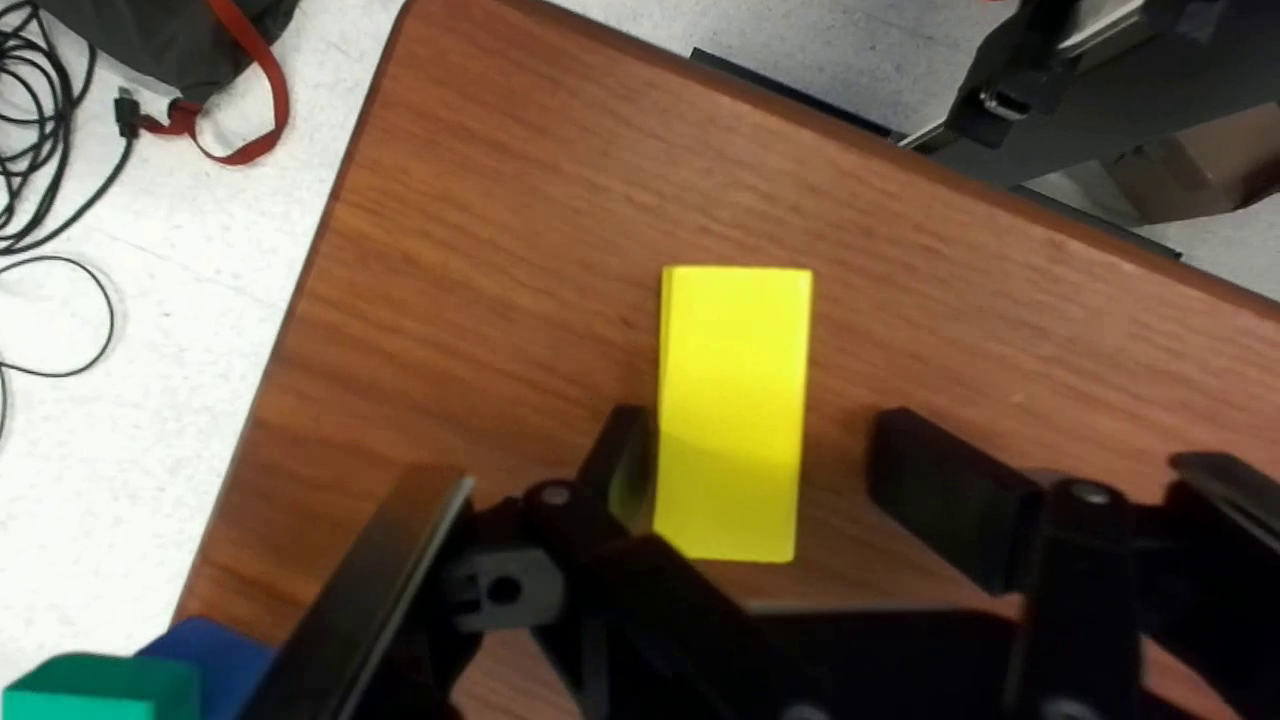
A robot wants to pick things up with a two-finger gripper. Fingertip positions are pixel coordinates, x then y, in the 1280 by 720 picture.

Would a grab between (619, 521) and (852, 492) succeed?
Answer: Yes

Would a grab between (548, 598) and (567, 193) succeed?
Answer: No

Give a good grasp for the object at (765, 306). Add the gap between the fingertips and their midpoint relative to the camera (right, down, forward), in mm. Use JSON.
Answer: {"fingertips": [[688, 223], [781, 585]], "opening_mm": 81, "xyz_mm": [21, 10, 157]}

